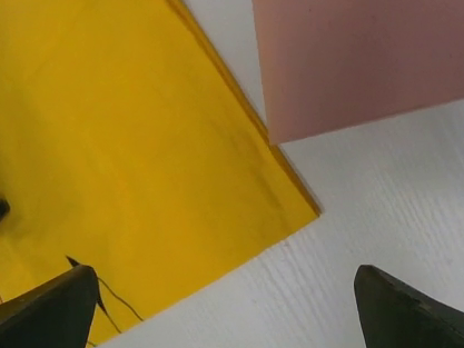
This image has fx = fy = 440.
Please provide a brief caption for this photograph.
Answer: Gripper above flat coloured items
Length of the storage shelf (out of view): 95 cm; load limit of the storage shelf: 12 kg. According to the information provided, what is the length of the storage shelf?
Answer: The storage shelf is 95 cm long.
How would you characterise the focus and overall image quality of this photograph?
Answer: The image is somewhat soft and low in resolution, with little fine detail visible.
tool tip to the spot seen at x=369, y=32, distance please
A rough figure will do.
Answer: Around 0.13 m, I'd say.
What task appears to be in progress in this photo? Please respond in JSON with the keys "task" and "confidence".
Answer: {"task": "approaching or handling flat items on a pale surface", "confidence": "low"}
